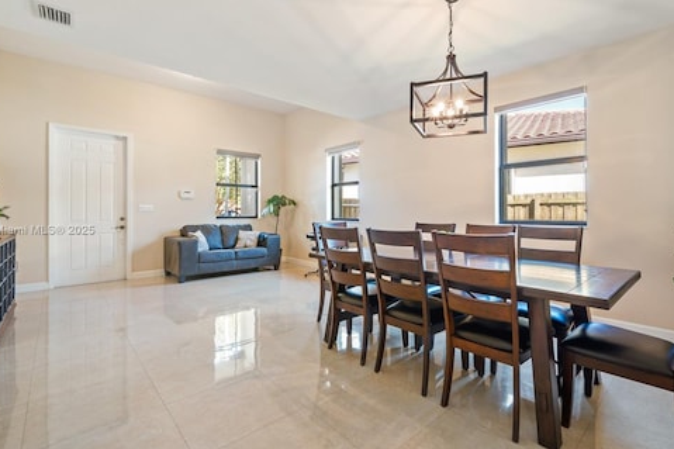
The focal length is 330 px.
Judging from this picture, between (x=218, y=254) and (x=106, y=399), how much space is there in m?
3.64

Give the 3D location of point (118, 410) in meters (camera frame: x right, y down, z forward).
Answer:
(-1.18, 1.02, 1.91)

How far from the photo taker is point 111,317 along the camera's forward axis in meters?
3.61

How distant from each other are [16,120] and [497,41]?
5.95 metres

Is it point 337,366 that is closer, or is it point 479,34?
point 337,366

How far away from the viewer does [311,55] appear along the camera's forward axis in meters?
3.30

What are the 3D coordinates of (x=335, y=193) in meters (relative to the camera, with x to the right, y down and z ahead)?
(0.02, -0.57, 6.25)

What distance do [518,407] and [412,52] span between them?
3057mm

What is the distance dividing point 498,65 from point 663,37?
1.31 m

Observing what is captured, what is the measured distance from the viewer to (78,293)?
4684mm

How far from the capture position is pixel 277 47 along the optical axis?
317 centimetres

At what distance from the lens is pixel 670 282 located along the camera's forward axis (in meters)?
2.52

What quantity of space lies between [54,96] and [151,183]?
1604 millimetres

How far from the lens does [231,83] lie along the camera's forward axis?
4.02 meters

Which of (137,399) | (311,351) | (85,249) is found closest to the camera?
(137,399)

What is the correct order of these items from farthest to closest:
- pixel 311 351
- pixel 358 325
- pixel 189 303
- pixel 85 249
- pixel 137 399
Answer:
pixel 85 249
pixel 189 303
pixel 358 325
pixel 311 351
pixel 137 399

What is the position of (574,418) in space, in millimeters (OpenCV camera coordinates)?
(1273, 1036, 1632)

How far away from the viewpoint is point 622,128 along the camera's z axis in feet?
9.10

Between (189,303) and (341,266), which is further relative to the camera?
(189,303)

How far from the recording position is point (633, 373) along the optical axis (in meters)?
1.32

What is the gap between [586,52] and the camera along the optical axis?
2982 mm

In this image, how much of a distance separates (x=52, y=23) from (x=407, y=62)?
3034 mm

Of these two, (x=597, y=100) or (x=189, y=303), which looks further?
(x=189, y=303)
